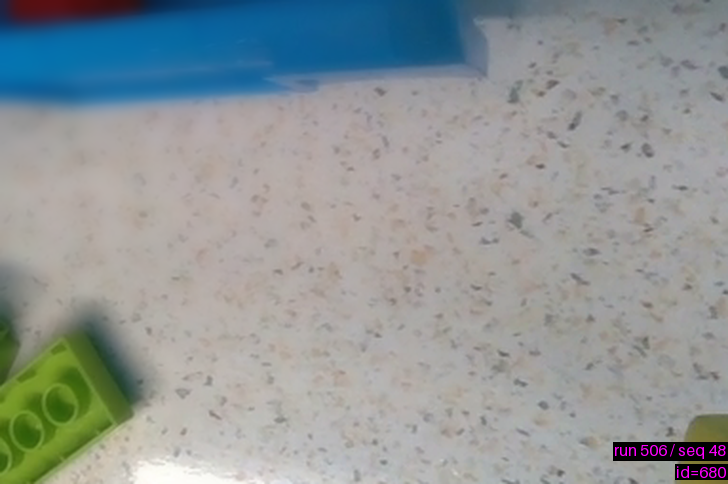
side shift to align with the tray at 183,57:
left by 30 millimetres
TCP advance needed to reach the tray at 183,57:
84 millimetres
